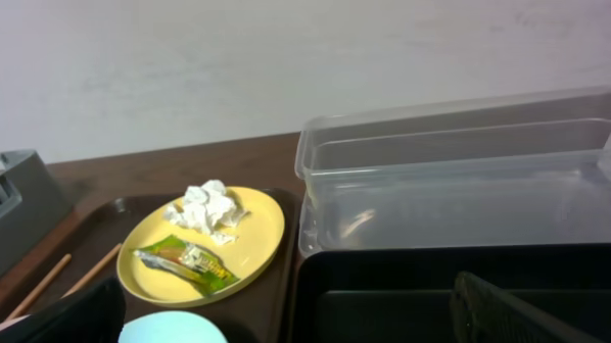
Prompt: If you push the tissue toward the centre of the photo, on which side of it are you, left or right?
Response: left

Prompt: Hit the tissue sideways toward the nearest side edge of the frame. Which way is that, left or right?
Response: left

